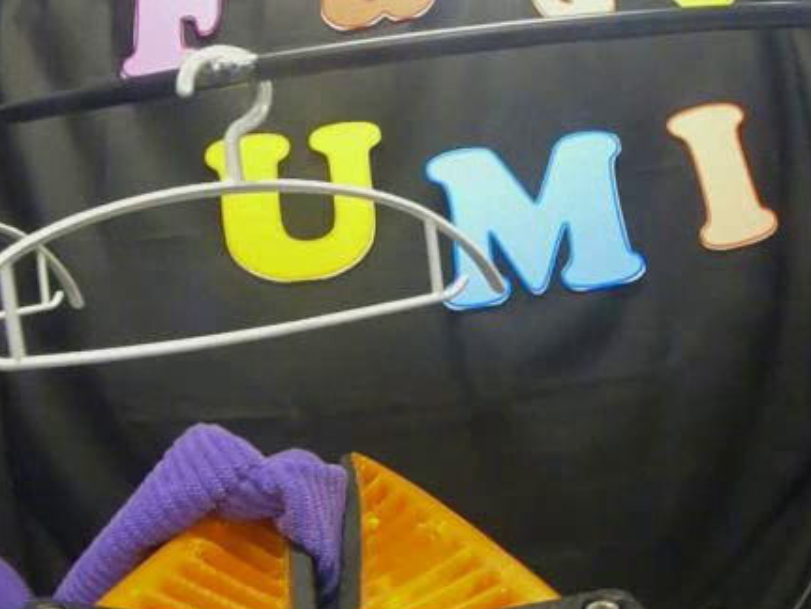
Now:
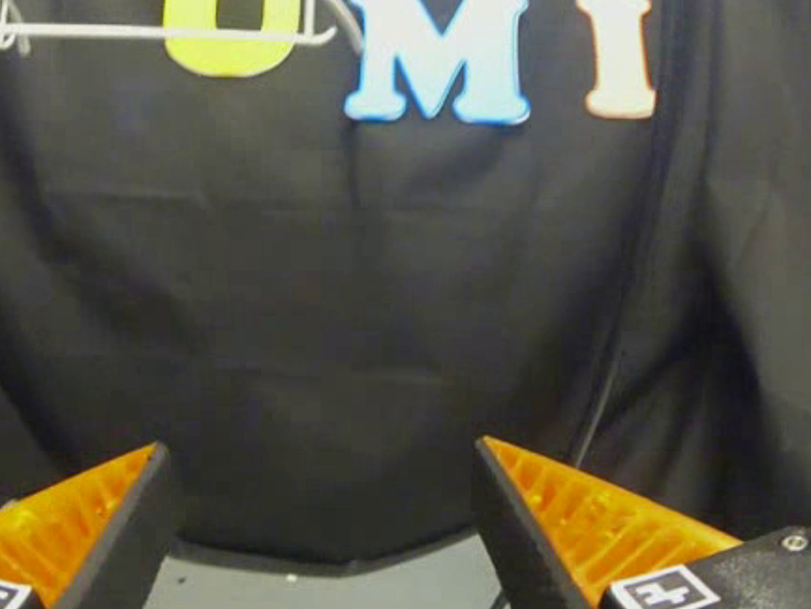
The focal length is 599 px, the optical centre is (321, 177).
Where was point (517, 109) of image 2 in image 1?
[631, 266]
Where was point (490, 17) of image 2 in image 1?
[584, 170]
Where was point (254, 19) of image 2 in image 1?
[326, 223]
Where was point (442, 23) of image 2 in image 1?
[533, 188]
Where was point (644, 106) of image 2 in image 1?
[762, 227]
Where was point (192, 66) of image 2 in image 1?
[264, 274]
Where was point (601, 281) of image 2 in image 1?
[741, 419]
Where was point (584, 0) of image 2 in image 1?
[676, 126]
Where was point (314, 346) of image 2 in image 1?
hidden
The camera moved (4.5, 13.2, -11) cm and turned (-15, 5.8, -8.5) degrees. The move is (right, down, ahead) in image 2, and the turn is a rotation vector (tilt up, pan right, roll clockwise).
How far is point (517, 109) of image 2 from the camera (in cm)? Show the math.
In image 1: (631, 266)
Lens distortion: too large to triangulate
Estimated depth ≈ 112.6 cm
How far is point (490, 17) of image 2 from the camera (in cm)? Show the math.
In image 1: (584, 170)
Lens distortion: too large to triangulate
Estimated depth ≈ 112.1 cm
